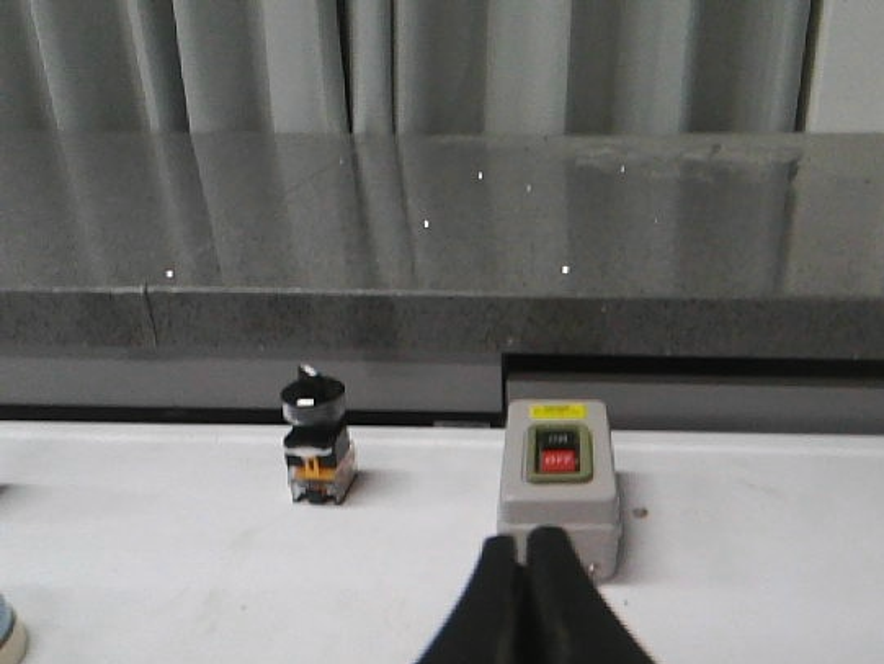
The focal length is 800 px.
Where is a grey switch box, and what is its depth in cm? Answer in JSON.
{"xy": [558, 465], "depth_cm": 39.6}
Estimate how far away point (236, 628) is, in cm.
37.1
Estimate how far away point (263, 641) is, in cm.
36.4
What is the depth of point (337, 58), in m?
1.047
